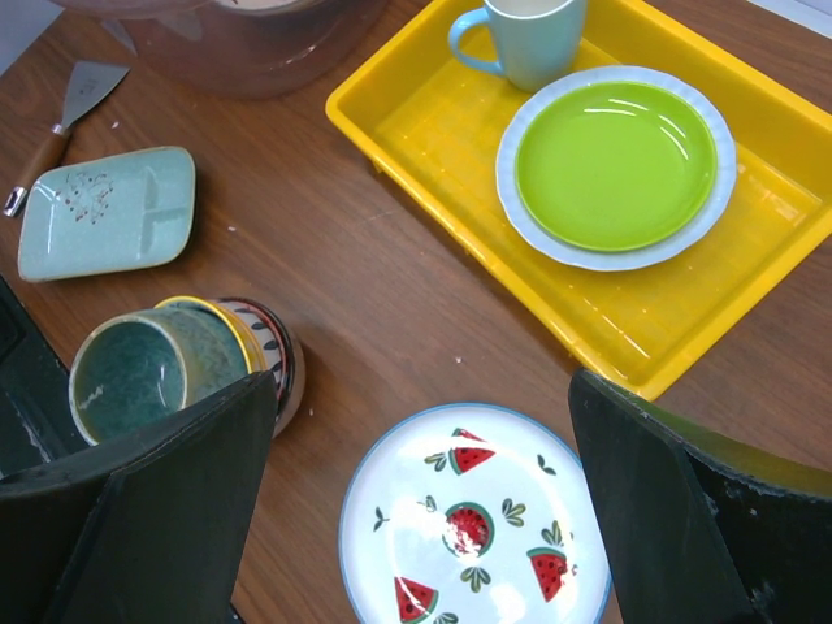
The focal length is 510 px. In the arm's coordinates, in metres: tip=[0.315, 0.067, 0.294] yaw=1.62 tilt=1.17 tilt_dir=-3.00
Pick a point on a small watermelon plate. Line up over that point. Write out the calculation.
Small watermelon plate: pixel (469, 525)
Where the gripper would land: (502, 435)
Error right in the image: about -0.028 m
Error up in the image: about -0.068 m
Image right, in the arm's axes = (cos(yaw), sin(yaw)) = (cos(1.62), sin(1.62)) = (-0.049, 0.999)
Image up, in the arm's axes = (-sin(yaw), cos(yaw)) = (-0.999, -0.049)
Move = error right * image right + error up * image up = -0.028 * (-0.049, 0.999) + (-0.068) * (-0.999, -0.049) = (0.069, -0.025) m
Target = tip + move = (0.315, 0.067) + (0.069, -0.025) = (0.384, 0.042) m
Distance to move = sqrt(0.069^2 + (-0.025)^2) = 0.073 m
Lined up to begin with (within 0.02 m)? 0.073 >= 0.02, so no
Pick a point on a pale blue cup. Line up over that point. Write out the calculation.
Pale blue cup: pixel (536, 33)
Where the gripper would land: (502, 435)
Error right in the image: about 0.047 m
Error up in the image: about 0.301 m
Image right, in the arm's axes = (cos(yaw), sin(yaw)) = (cos(1.62), sin(1.62)) = (-0.049, 0.999)
Image up, in the arm's axes = (-sin(yaw), cos(yaw)) = (-0.999, -0.049)
Move = error right * image right + error up * image up = 0.047 * (-0.049, 0.999) + 0.301 * (-0.999, -0.049) = (-0.303, 0.032) m
Target = tip + move = (0.315, 0.067) + (-0.303, 0.032) = (0.012, 0.099) m
Distance to move = sqrt((-0.303)^2 + 0.032^2) = 0.305 m
Lined up to begin with (within 0.02 m)? 0.305 >= 0.02, so no
